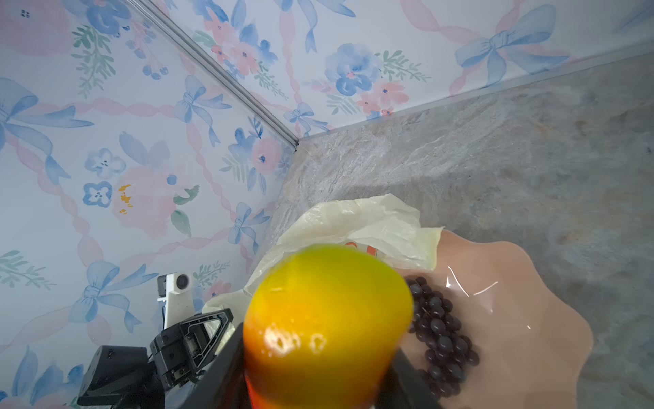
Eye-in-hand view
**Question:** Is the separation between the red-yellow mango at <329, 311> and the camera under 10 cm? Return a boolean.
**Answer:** True

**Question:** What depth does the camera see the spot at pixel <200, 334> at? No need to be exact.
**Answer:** About 33 cm.

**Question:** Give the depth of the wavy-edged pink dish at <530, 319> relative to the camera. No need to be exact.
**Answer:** About 29 cm.

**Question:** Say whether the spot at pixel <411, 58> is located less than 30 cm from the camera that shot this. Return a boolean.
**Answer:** False

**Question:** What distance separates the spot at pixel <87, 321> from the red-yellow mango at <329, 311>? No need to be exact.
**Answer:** About 79 cm.

